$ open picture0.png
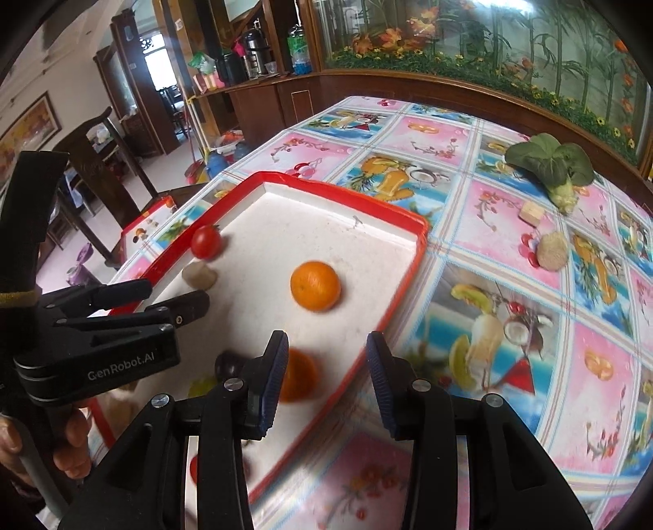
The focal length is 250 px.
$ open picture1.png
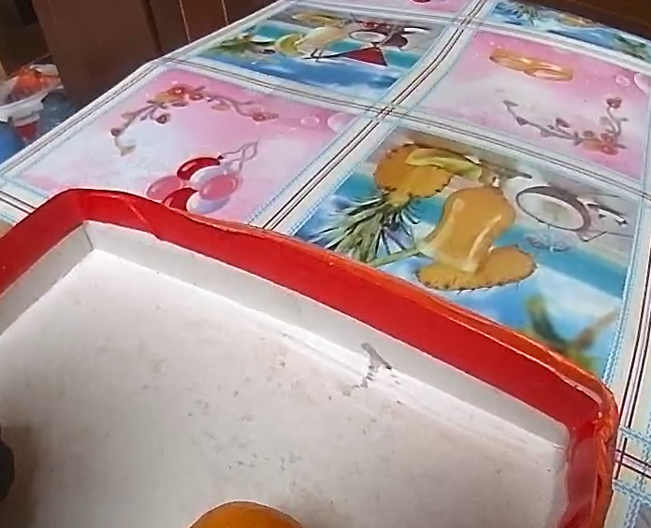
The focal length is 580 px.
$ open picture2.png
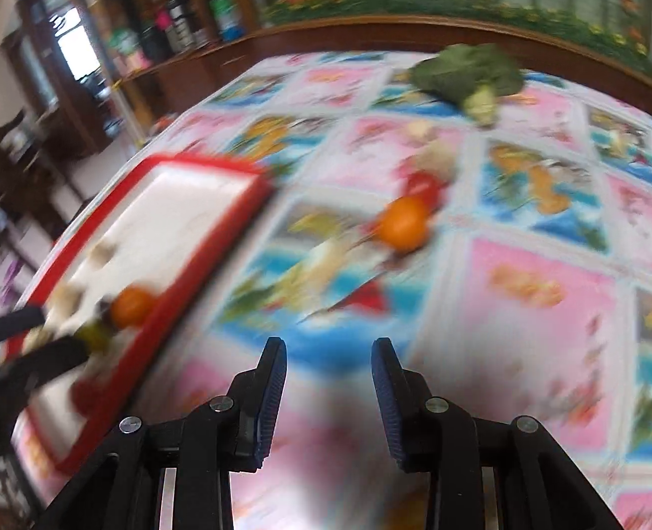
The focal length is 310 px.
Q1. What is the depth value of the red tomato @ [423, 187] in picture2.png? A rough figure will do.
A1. About 20 cm

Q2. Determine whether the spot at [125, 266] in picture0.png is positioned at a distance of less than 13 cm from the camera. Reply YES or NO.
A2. NO

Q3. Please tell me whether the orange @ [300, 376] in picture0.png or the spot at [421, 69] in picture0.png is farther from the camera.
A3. The spot at [421, 69] in picture0.png

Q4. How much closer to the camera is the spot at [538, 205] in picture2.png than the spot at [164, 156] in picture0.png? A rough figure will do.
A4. 245 cm

